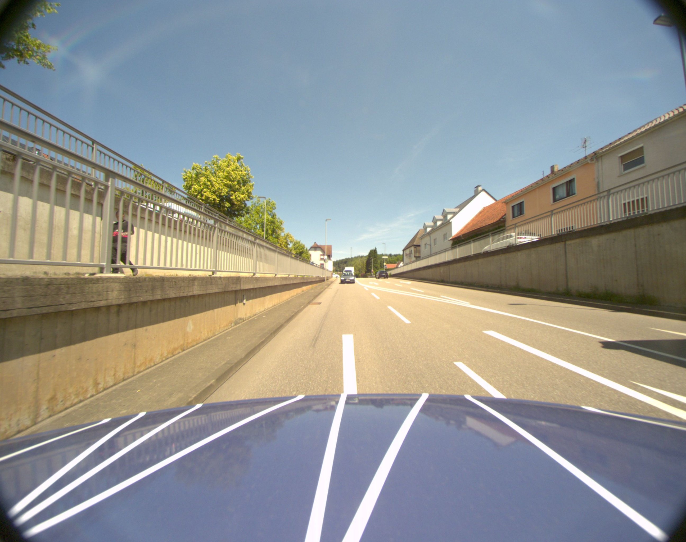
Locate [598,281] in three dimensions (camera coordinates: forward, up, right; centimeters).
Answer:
(928, -32, 980)

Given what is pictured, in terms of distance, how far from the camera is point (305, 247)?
55.7m

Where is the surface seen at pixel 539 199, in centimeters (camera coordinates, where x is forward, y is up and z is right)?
(2100, 642, 1699)

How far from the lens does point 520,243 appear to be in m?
15.3

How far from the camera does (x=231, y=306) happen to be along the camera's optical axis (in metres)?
6.00

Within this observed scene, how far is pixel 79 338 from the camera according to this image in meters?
2.58

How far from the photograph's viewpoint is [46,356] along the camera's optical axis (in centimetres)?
229

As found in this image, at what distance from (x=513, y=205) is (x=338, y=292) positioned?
20050mm

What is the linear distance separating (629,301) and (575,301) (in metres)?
1.67

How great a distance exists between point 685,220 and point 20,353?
13.5 m

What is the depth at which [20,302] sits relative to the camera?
204 centimetres

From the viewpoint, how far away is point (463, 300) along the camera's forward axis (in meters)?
12.1

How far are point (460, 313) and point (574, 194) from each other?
712 inches

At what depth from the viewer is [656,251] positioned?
297 inches

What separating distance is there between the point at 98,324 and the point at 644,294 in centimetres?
1360

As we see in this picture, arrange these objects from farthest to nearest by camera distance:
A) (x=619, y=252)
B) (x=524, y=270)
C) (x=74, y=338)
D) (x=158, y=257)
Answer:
(x=524, y=270) → (x=619, y=252) → (x=158, y=257) → (x=74, y=338)

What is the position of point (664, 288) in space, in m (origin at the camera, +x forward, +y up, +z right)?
(7.36, -0.44, 9.78)

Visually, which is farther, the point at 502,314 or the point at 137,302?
the point at 502,314

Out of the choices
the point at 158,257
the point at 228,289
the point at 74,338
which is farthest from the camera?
the point at 228,289

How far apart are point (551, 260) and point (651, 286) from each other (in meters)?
3.88

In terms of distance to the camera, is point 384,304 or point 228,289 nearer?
point 228,289

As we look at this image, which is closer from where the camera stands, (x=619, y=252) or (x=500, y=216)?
(x=619, y=252)

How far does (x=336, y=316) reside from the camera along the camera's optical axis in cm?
880
